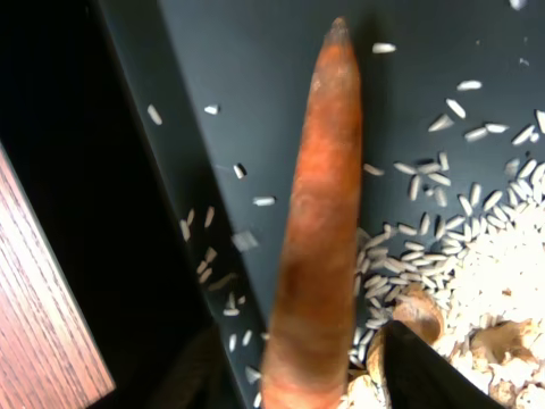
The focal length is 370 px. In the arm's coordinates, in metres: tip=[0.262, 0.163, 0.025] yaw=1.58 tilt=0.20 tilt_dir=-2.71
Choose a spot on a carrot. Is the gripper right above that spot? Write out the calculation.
Carrot: pixel (319, 216)
Spot straight below the gripper: (302, 319)
Gap right in the image ≈ 0.003 m
Gap up in the image ≈ 0.029 m
Image right, in the arm's axes = (cos(yaw), sin(yaw)) = (cos(1.58), sin(1.58)) = (-0.009, 1.000)
Image up, in the arm's axes = (-sin(yaw), cos(yaw)) = (-1.000, -0.009)
Move = gap right · image right + gap up · image up = 0.003 · (-0.009, 1.000) + 0.029 · (-1.000, -0.009) = (-0.029, 0.003) m
Target = tip + move = (0.262, 0.163) + (-0.029, 0.003) = (0.233, 0.166) m
Length of the move = √((-0.029)² + 0.003²) = 0.029 m
Lined up (within 0.02 m)? 0.029 ≥ 0.02, so no
